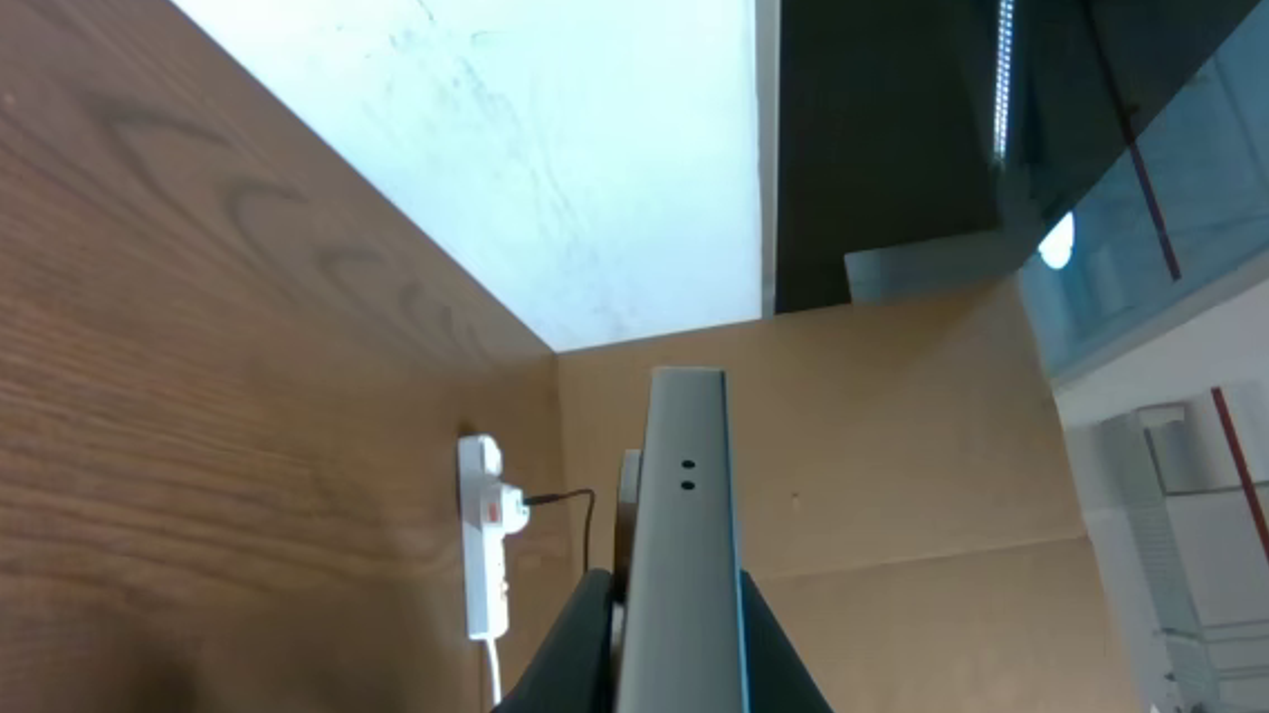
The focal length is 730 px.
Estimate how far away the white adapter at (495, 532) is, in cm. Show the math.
Actual span ≈ 20.4 cm
Edge pixels: (489, 436), (502, 632)
Span in the image = √((502 − 489)² + (632 − 436)²) = 196 px
Depth = focal length × actual span ÷ span in the image = 730 × 20.4 ÷ 196 = 76.0 cm
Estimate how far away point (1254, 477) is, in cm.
260.4
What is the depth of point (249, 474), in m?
0.441
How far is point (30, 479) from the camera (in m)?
0.305
